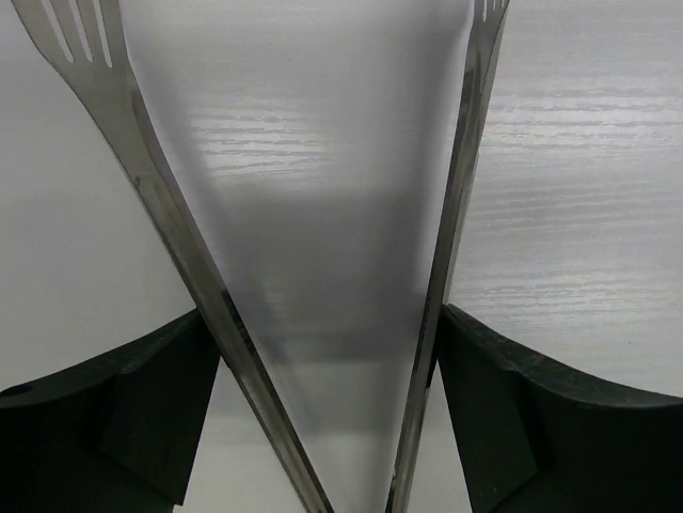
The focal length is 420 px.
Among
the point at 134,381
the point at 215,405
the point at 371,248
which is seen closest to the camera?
the point at 134,381

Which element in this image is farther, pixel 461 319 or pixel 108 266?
pixel 108 266

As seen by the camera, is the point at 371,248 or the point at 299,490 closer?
the point at 371,248

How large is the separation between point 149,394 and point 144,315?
0.214 ft

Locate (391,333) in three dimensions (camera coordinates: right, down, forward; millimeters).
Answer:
(17, 26, 152)

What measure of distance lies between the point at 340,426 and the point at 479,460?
0.075 meters

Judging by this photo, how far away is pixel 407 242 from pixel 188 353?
0.077 meters

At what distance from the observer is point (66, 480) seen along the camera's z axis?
0.068m

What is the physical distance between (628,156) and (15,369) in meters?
0.233

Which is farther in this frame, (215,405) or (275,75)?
(215,405)

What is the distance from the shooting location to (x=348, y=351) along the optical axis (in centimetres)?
15.5

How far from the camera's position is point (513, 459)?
8.0cm

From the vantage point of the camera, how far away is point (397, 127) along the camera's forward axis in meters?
0.130

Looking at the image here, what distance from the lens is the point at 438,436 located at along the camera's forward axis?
6.52 inches

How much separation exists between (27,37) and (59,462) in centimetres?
12.5

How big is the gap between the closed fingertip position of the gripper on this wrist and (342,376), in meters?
0.029

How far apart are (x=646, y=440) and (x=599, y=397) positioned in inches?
0.54

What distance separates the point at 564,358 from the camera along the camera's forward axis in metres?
0.154

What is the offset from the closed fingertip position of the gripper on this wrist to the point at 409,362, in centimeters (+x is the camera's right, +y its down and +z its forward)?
(3.0, 2.1, 0.6)

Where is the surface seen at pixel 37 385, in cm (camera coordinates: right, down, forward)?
(-5.7, 2.3, 7.7)

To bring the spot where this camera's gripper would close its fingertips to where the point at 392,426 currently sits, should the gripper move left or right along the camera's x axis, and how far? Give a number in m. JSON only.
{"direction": "right", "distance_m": 0.025}

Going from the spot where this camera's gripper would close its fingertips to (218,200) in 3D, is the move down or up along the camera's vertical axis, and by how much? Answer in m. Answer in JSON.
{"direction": "up", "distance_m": 0.037}

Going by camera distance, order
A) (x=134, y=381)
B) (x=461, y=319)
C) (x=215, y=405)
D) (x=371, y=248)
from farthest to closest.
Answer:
(x=215, y=405) > (x=371, y=248) > (x=461, y=319) > (x=134, y=381)

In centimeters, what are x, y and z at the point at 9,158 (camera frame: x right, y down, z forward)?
(-11.1, -3.4, 13.7)

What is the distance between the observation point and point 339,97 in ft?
0.419

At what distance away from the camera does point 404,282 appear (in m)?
0.146

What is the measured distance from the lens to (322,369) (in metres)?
0.158
